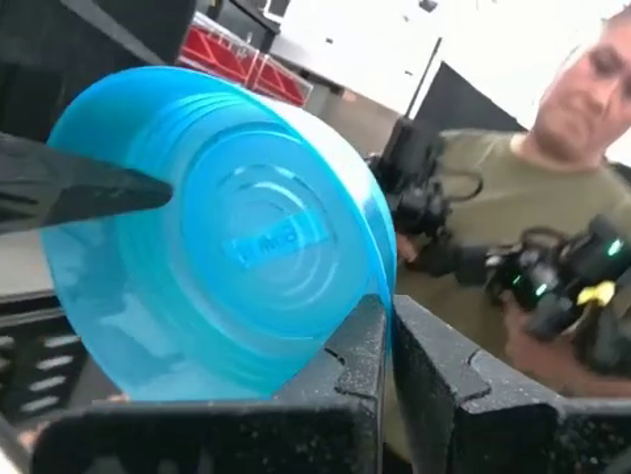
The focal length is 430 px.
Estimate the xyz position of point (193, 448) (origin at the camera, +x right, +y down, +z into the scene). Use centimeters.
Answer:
(-1.0, 1.8, 3.7)

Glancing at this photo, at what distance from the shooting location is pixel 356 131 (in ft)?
15.09

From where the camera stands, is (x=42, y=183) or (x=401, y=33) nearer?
(x=42, y=183)

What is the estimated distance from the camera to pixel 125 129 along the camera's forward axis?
0.481 ft

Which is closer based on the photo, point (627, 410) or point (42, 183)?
point (627, 410)

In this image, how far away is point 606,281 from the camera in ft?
1.59

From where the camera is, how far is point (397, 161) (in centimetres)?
61.4

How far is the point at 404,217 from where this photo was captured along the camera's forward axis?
654mm

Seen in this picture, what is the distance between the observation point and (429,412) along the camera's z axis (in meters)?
0.07

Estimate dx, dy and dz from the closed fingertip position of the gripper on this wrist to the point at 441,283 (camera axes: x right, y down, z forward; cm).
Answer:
(19.7, 6.0, 60.7)

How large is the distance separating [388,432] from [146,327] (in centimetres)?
69.7

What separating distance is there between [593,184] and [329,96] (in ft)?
14.29

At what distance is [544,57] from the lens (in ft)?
10.29

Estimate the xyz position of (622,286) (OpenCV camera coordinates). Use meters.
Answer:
(0.374, 0.060, 0.486)

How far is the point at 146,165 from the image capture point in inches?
6.11

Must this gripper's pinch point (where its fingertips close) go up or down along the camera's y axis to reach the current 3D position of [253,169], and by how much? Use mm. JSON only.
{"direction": "up", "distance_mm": 44}

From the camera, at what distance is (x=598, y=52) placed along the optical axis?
2.225 ft

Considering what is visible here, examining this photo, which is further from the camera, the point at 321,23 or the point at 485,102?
the point at 321,23

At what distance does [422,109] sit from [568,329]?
6.122 ft

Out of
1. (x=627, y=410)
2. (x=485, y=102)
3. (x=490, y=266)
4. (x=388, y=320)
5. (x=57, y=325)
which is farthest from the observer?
(x=485, y=102)

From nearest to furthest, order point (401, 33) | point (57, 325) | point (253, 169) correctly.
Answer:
point (253, 169)
point (57, 325)
point (401, 33)

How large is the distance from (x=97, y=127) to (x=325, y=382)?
0.399ft

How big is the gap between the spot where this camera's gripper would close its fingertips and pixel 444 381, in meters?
0.05

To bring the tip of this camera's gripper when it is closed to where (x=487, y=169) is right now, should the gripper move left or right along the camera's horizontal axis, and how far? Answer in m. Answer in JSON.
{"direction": "right", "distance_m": 0.310}

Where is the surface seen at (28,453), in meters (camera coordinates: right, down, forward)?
(-0.323, 0.244, 0.499)

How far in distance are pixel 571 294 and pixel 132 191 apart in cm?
52.7

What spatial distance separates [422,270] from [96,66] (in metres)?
0.62
